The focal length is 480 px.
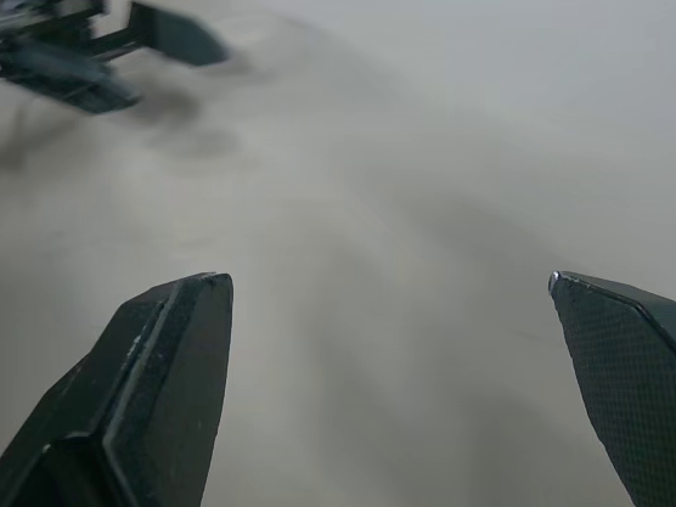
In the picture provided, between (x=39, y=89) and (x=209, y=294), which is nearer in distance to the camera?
(x=209, y=294)

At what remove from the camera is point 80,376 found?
61mm

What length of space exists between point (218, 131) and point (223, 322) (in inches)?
7.53

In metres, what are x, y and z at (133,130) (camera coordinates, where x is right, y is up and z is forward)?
(-0.123, 0.074, 0.285)

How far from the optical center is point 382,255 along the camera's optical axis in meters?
0.17

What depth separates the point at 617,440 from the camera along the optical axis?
0.08 m

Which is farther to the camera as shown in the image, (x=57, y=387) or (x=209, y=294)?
(x=209, y=294)

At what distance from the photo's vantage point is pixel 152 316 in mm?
70

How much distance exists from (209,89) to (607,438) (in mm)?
283

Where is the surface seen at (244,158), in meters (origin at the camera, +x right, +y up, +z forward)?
(-0.046, 0.047, 0.237)

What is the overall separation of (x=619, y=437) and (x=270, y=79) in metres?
0.26

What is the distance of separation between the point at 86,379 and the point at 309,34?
0.30 m

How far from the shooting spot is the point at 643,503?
0.230 ft

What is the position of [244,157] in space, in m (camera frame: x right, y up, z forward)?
(-0.047, 0.048, 0.238)

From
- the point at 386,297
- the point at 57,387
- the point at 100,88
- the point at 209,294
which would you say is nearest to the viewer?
the point at 57,387

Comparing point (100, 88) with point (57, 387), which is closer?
point (57, 387)

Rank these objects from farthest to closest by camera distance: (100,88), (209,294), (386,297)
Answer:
(100,88) → (386,297) → (209,294)

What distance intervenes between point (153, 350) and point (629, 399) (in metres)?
0.07

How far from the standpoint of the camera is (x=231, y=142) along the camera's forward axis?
0.820 feet

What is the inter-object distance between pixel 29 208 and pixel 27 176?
3.6 centimetres

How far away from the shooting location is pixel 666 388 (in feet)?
0.22

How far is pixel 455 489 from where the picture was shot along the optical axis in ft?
0.32

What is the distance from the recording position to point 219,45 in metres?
0.28
